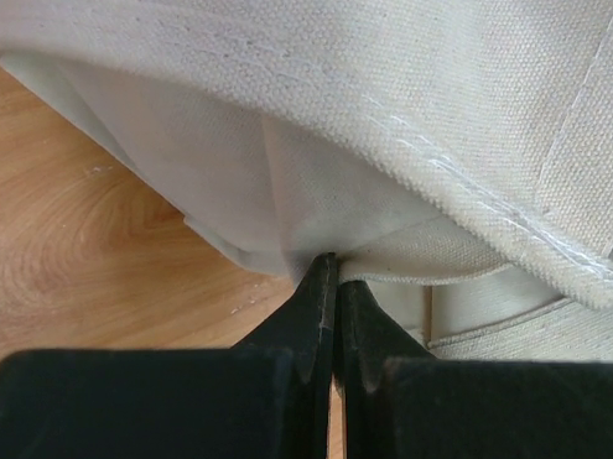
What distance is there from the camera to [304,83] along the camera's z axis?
7.8 centimetres

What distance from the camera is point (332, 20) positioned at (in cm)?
7.8

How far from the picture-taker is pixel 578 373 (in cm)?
3.3

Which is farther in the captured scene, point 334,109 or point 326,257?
point 326,257

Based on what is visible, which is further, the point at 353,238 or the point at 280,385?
the point at 353,238

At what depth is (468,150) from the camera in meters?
0.087

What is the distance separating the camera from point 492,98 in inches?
3.55

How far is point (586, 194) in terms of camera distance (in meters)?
0.089

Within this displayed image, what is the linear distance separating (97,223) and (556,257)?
178mm

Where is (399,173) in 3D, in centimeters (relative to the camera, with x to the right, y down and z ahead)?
(1.6, -1.0, 8.2)

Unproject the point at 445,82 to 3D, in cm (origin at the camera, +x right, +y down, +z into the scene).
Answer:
(2.5, -2.7, 8.6)

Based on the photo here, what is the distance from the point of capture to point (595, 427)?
31 mm

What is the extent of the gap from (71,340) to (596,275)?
19.2 centimetres

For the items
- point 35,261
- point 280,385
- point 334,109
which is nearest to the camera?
point 280,385

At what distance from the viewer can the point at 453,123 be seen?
8.6 cm

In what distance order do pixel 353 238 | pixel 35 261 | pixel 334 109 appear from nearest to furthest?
pixel 334 109 → pixel 353 238 → pixel 35 261

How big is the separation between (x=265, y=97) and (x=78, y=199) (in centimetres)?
15.2

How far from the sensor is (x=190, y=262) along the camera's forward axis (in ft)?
0.726

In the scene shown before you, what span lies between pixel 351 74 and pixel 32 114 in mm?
165

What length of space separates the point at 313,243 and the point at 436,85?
0.053 metres

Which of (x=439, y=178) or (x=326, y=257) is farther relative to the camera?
(x=326, y=257)

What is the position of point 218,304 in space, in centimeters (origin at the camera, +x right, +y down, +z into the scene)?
(-4.0, 3.5, 22.8)

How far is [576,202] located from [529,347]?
65 mm
